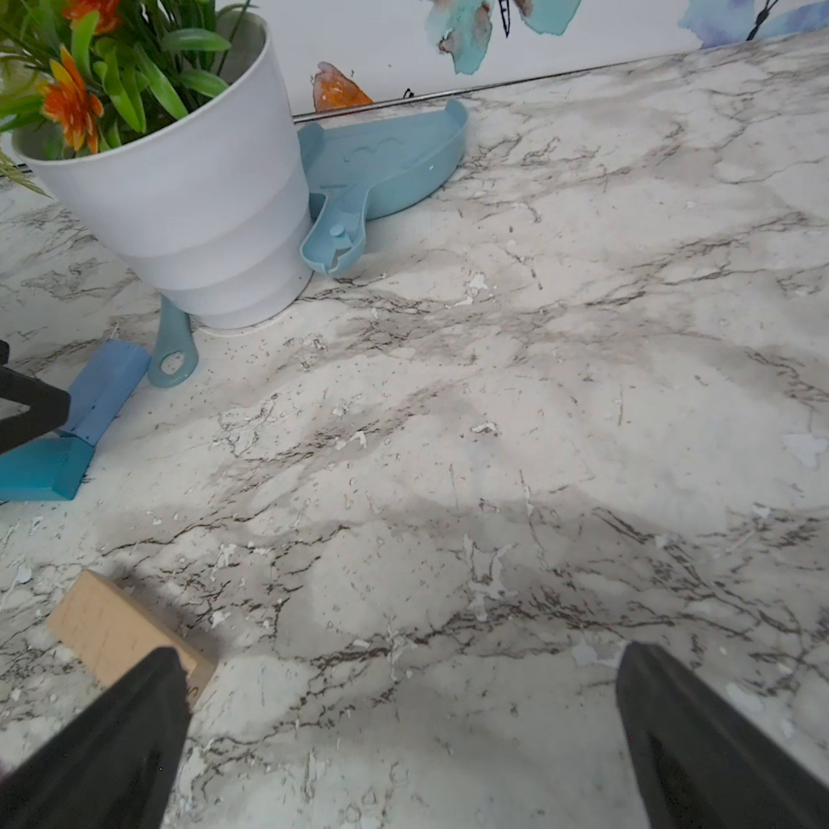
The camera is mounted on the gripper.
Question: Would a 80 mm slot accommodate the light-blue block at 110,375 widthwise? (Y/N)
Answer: Y.

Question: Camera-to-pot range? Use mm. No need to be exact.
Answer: 207

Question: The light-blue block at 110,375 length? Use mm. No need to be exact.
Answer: 59

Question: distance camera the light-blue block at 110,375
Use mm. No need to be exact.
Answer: 268

